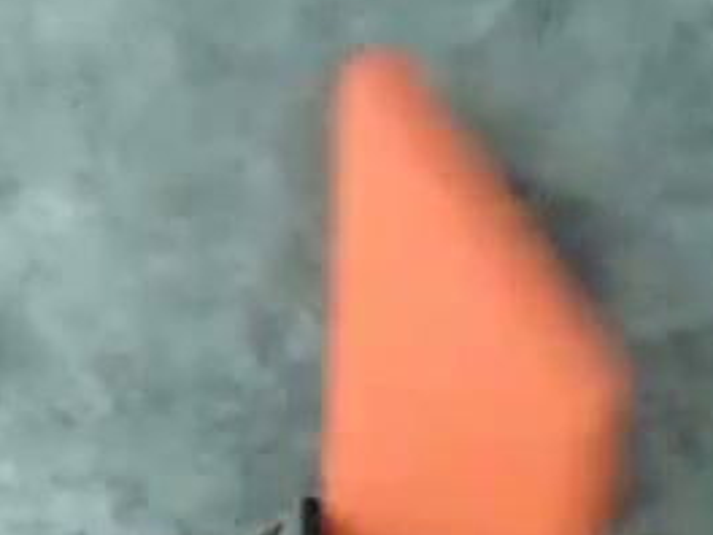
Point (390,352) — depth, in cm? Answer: The depth is 10.6 centimeters.
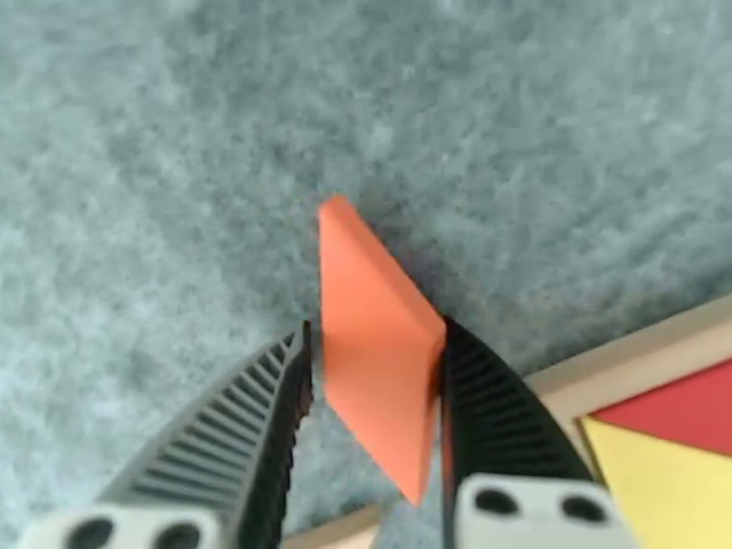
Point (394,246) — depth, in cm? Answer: The depth is 11.1 centimeters.
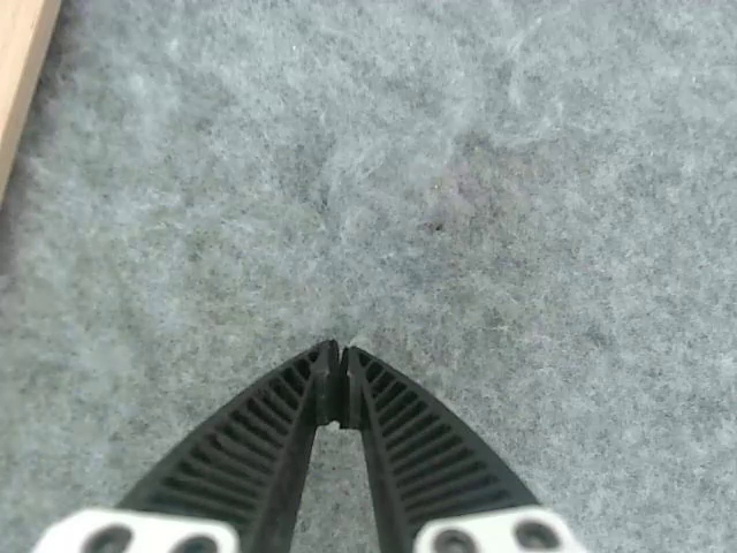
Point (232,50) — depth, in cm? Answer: The depth is 14.4 centimeters.
